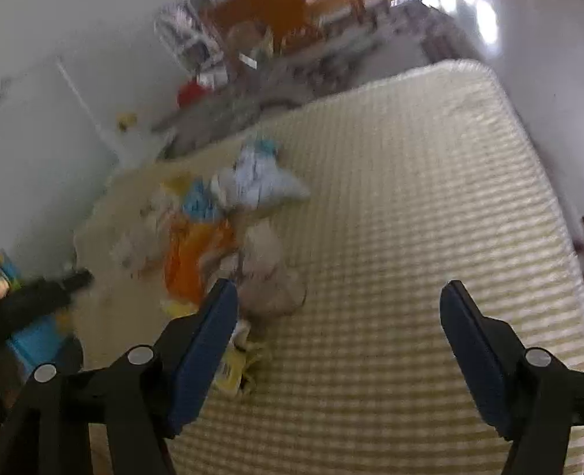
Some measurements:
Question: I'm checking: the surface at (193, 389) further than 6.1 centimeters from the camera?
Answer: yes

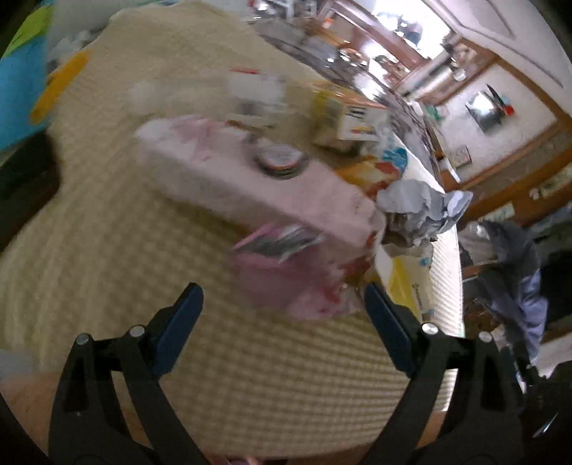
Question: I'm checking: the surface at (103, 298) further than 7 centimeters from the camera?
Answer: yes

